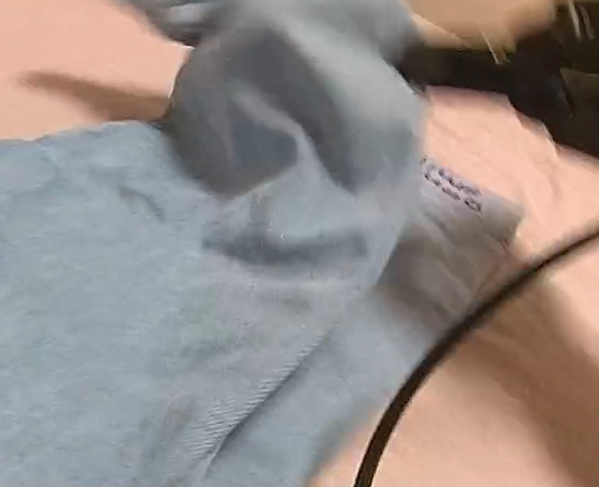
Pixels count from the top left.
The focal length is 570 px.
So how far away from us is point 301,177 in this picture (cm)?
About 19.4 centimetres
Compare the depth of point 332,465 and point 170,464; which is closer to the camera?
Point 170,464
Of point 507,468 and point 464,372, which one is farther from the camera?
Point 464,372
